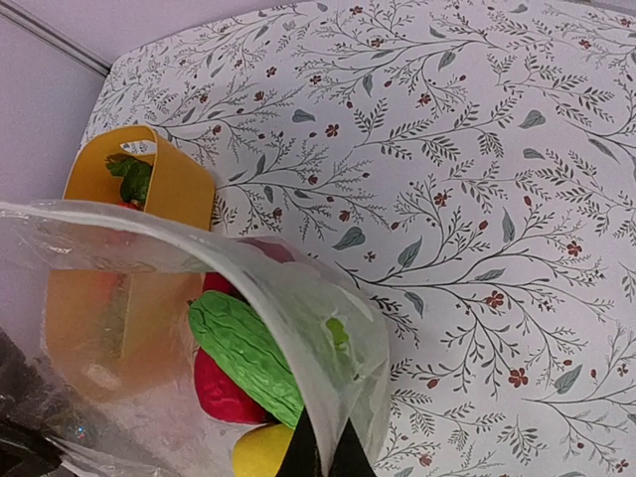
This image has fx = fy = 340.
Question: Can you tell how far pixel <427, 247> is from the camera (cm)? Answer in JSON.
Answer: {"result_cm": 30.2}

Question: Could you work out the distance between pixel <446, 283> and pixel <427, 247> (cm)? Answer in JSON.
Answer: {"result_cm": 3.7}

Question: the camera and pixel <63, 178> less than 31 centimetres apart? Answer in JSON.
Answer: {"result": false}

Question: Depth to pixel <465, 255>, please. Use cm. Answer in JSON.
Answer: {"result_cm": 28.7}

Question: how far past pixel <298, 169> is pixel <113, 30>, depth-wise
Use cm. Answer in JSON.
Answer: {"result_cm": 16.3}

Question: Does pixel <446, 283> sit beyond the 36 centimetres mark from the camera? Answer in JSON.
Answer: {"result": false}

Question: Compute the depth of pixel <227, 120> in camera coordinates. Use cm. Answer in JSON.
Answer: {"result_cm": 42.9}

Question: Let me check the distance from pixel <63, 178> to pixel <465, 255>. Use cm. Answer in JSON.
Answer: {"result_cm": 81.9}

